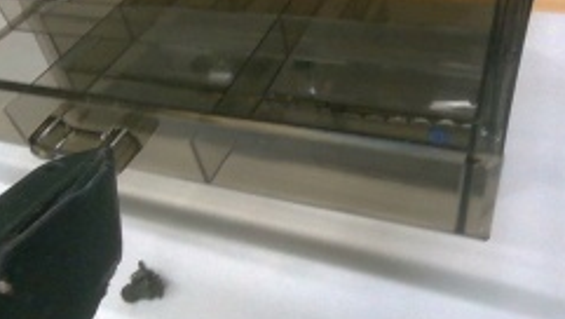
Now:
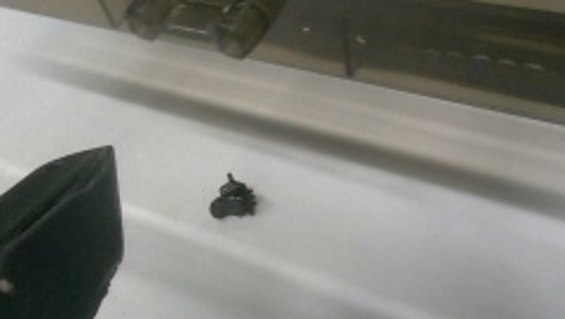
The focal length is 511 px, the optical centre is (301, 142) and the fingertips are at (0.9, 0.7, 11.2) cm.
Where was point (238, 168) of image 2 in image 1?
[149, 256]
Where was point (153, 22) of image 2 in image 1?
[50, 147]
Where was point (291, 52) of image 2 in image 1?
[165, 165]
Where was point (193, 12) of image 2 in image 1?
[83, 138]
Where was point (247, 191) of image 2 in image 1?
[155, 276]
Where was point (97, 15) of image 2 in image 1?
[15, 136]
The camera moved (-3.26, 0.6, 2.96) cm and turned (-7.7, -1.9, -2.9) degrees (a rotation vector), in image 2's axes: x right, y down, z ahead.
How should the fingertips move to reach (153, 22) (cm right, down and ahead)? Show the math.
Same point in image 1: (50, 147)
Lens distortion: small
With the camera's turn undone = (50, 147) rotated by (7.7, 1.9, 2.9) degrees = (70, 66)
Parallax in x = 70 - 153 = -83 px
Pixels from centre = 70 - 301 = -231 px
Depth = (focal length * move right - pixels from centre * move ahead) / parallax = (511 * (-3.26) - (-231) * 2.96) / (-83) = (-1665.86 - (-683.76)) / (-83) = -982.1 / (-83) = 11.8 cm
Right of the camera = (x - centre x) * depth / focal length = (153 - 301) * 11.8 / 511 = -3.4 cm
Down from the camera = (y - centre y) * depth / focal length = (22 - 142) * 11.8 / 511 = -2.8 cm
From the fingertips = (right, down, depth) - fingertips = (-3.4, -2.8, 11.8) - (0.9, 0.7, 11.2) = (-4.3, -3.5, 0.6) cm
Would the fingertips close on that exact spot? no
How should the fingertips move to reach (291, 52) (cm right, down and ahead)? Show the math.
Same point in image 1: (165, 165)
Lens distortion: small
With the camera's turn undone = (165, 165) rotated by (7.7, 1.9, 2.9) degrees = (183, 90)
Parallax in x = 183 - 291 = -108 px
Pixels from centre = 183 - 301 = -118 px
Depth = (focal length * move right - pixels from centre * move ahead) / parallax = (511 * (-3.26) - (-118) * 2.96) / (-108) = (-1665.86 - (-349.28)) / (-108) = -1316.58 / (-108) = 12.2 cm
Right of the camera = (x - centre x) * depth / focal length = (291 - 301) * 12.2 / 511 = -0.2 cm
Down from the camera = (y - centre y) * depth / focal length = (52 - 142) * 12.2 / 511 = -2.1 cm
From the fingertips = (right, down, depth) - fingertips = (-0.2, -2.1, 12.2) - (0.9, 0.7, 11.2) = (-1.1, -2.8, 1.0) cm
Would the fingertips close on that exact spot? no
